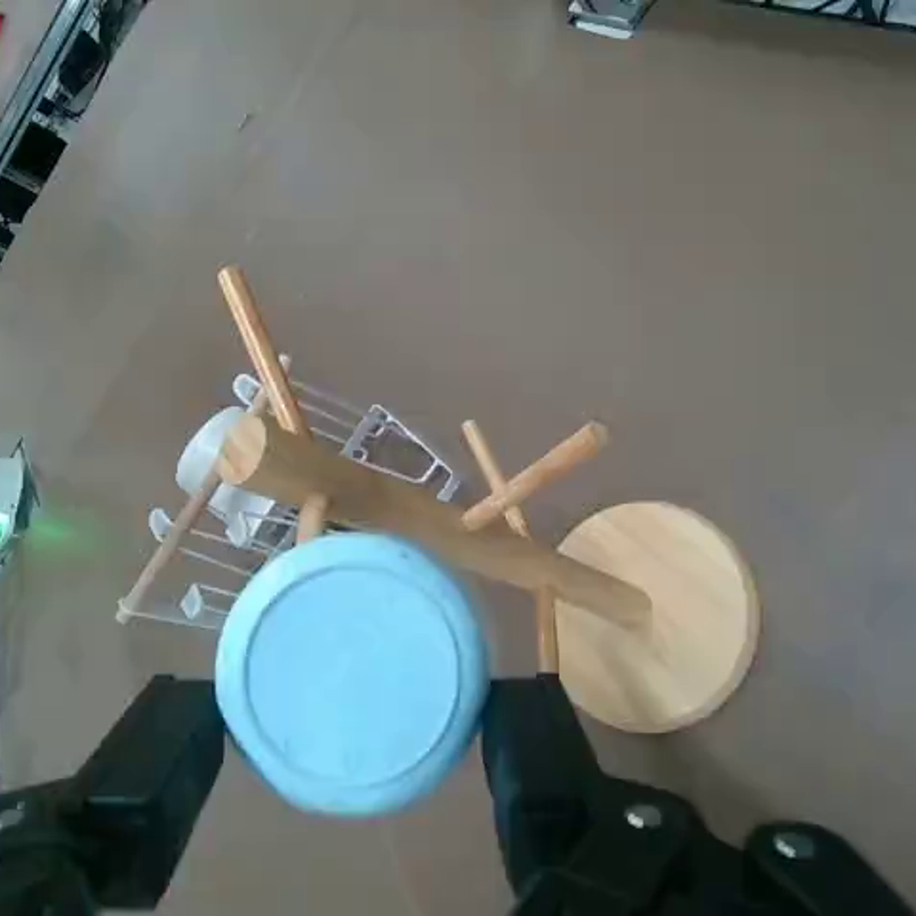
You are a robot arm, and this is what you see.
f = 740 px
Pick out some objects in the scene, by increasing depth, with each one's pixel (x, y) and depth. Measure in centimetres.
1. wooden mug tree: [647, 617], 47.8 cm
2. white dish rack: [239, 531], 56.0 cm
3. white cup: [243, 512], 57.0 cm

